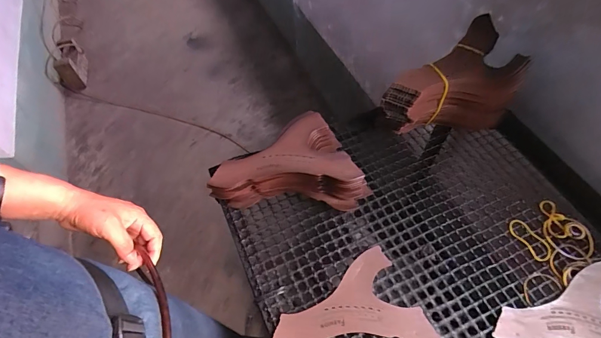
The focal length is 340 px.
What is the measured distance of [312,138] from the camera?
58.3 cm

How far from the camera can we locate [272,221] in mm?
583

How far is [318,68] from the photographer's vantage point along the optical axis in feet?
5.30

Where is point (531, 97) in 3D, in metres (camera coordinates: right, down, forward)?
(0.426, -0.132, 0.638)

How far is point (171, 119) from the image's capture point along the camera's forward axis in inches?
63.93

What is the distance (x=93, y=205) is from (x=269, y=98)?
1.28m

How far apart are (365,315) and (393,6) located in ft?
2.68

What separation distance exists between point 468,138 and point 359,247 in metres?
0.31

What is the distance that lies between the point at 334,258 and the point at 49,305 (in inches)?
16.03

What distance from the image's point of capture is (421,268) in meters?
0.53

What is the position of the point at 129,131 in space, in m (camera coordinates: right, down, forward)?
(-0.811, -0.177, 1.581)

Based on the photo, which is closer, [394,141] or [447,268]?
[447,268]

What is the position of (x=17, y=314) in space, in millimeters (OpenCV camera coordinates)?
(-145, 75, 169)

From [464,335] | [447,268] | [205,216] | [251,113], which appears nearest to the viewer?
[464,335]

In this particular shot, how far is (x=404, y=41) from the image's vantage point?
106.9 cm

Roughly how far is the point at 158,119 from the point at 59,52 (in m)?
0.66

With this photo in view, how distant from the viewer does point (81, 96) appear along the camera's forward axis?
168.6 centimetres

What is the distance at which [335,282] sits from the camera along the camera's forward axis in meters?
0.52

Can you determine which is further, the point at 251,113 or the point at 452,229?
the point at 251,113

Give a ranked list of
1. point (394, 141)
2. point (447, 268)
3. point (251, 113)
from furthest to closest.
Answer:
point (251, 113)
point (394, 141)
point (447, 268)

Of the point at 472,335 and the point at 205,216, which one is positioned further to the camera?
the point at 205,216

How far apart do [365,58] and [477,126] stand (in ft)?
2.24

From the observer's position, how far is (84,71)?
173.4 centimetres
